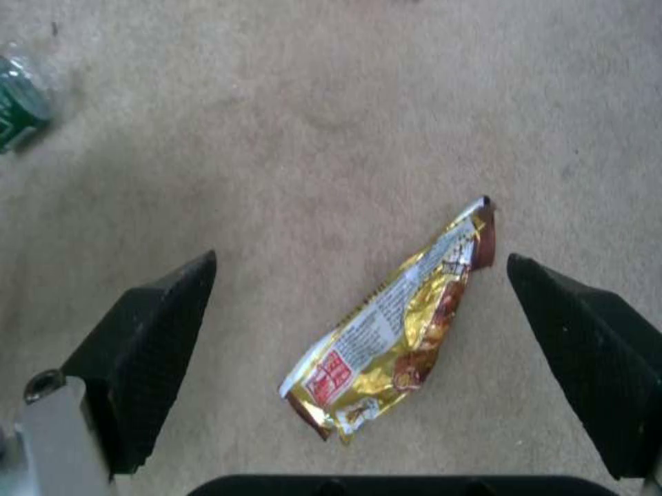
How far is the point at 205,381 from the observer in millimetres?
271

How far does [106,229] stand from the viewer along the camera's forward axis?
0.319m

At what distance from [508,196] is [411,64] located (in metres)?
0.135

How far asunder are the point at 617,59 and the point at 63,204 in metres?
0.546

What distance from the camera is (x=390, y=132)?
316 millimetres

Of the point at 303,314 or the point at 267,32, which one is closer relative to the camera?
the point at 303,314

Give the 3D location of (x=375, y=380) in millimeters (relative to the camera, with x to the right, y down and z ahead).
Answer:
(33, 76, 255)

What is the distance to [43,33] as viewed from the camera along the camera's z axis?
1.322ft

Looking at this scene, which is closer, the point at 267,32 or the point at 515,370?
the point at 515,370

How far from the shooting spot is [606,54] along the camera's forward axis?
1.035ft

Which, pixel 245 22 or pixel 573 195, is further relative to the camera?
pixel 245 22

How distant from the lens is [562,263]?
0.270 metres

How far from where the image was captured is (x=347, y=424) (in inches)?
9.80

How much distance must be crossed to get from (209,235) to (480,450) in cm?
25.7

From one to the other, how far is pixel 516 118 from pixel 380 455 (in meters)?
0.252

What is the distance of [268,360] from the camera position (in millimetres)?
271

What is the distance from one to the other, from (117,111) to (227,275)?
0.650 feet

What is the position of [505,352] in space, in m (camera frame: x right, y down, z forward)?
(0.133, 0.061, 0.257)

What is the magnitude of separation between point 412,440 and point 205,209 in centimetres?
23.1

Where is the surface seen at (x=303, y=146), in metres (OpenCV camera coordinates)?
(-0.027, -0.072, 0.321)

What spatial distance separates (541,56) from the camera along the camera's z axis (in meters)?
0.322
